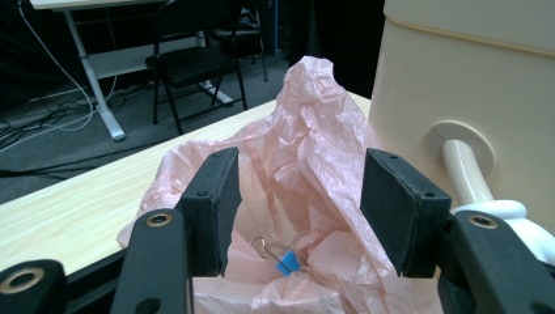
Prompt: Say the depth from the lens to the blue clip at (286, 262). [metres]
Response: About 0.31 metres

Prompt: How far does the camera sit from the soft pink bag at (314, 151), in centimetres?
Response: About 20 centimetres

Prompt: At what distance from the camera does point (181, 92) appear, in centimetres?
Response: About 213 centimetres

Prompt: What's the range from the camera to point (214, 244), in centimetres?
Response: About 8 centimetres

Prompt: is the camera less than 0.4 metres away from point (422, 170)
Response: Yes

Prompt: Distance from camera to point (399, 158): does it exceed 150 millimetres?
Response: No

